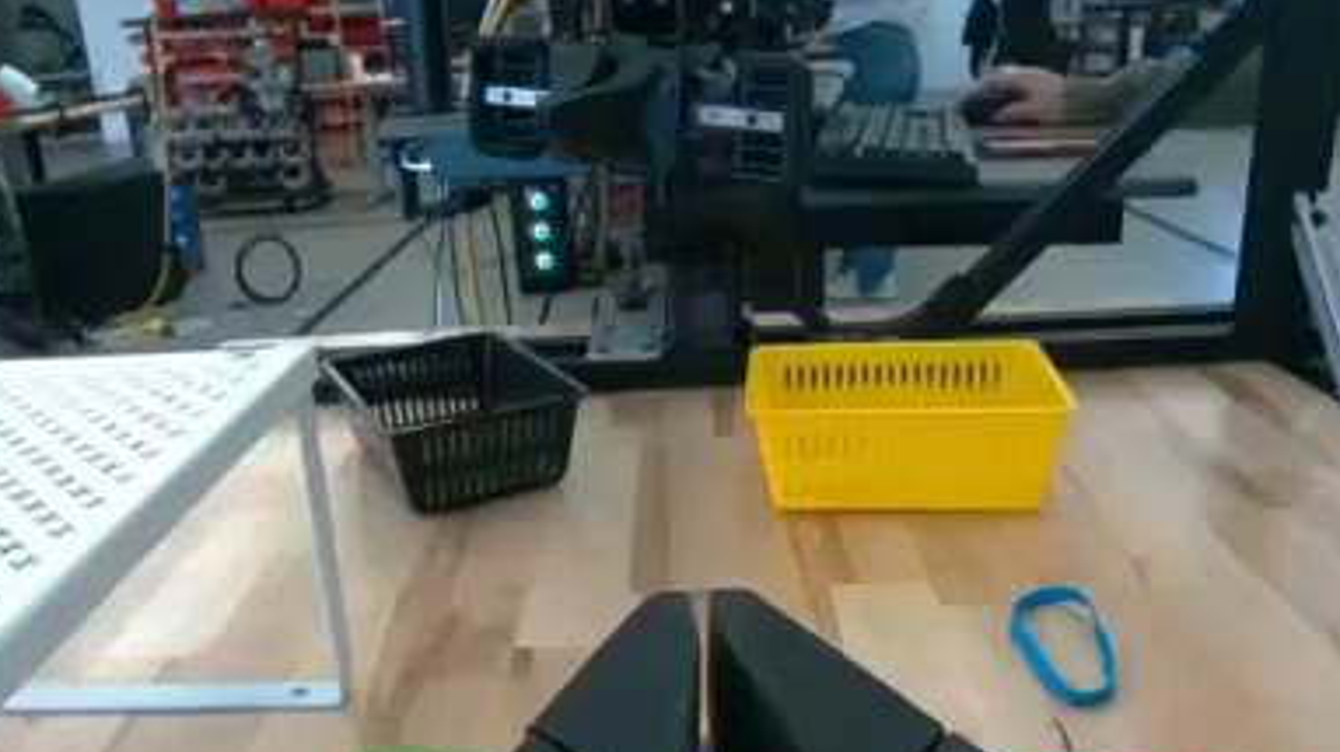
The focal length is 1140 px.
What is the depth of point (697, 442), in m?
0.67
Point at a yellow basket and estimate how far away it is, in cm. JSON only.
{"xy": [897, 424], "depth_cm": 53.5}
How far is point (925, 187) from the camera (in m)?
1.07
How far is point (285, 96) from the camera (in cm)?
414.2
